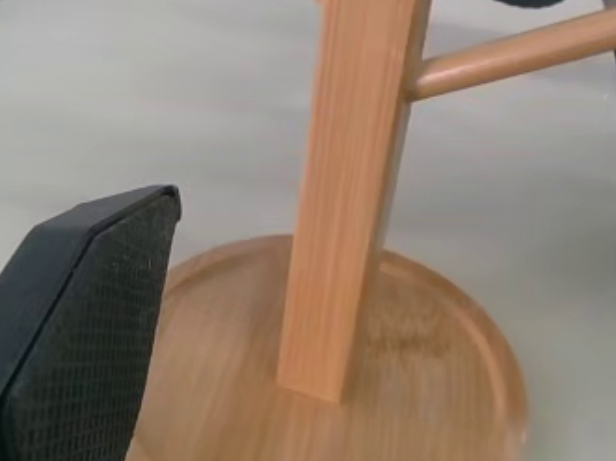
The point at 45,235 lies at roughly 79 mm from the camera.
A string stretched from the point at 367,79 to the point at 602,207 would measure 234 mm.
In this photo, of the point at 602,207 and the point at 131,283, the more distant one is the point at 602,207.
The camera is separated from the point at 406,372 by 232 mm.
In camera coordinates, the point at 367,79 has a depth of 160 mm.
Taking depth into account, the point at 188,400 and the point at 512,64 are 129 mm apart.
The point at 512,64 lies at roughly 152 mm from the camera.
